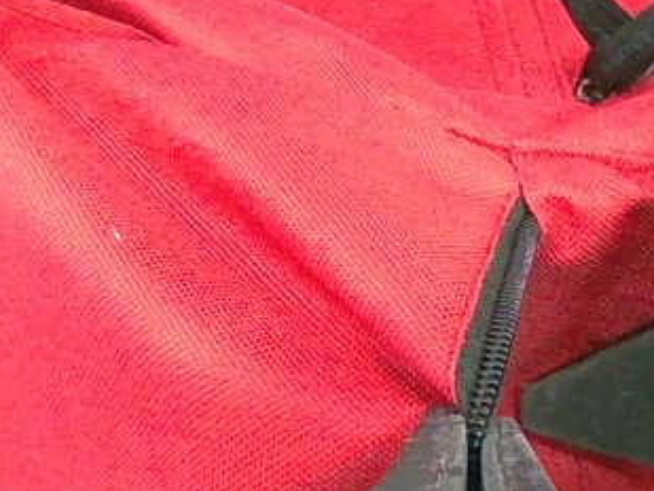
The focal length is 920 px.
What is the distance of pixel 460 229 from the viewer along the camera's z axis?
165 mm

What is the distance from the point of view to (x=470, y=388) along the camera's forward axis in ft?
0.484

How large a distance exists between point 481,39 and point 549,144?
2.36 inches

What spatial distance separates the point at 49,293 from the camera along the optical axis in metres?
0.174

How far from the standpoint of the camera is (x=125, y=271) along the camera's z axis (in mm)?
168

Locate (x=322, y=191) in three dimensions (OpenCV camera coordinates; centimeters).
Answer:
(0.0, -0.9, 16.8)

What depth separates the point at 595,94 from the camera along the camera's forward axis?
0.712 feet

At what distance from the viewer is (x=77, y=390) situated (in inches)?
6.77

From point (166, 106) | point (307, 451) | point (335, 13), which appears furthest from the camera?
point (335, 13)

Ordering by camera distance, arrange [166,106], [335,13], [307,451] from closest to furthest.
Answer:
1. [307,451]
2. [166,106]
3. [335,13]

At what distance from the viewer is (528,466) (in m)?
0.111

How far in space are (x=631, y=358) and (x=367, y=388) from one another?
0.060 m

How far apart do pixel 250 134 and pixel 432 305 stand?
1.86 inches

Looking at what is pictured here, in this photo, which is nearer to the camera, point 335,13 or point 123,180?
point 123,180

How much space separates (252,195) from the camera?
0.167 metres

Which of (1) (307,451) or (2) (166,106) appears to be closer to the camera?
(1) (307,451)

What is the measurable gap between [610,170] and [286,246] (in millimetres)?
68

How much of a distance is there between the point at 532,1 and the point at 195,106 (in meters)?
0.106

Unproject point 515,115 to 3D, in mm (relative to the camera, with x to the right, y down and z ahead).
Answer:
(43, -30, 207)

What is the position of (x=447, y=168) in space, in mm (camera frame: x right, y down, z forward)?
(23, -15, 175)

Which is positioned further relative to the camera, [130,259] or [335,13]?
[335,13]

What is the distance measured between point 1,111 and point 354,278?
2.92 inches

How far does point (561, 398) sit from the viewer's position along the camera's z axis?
0.185m
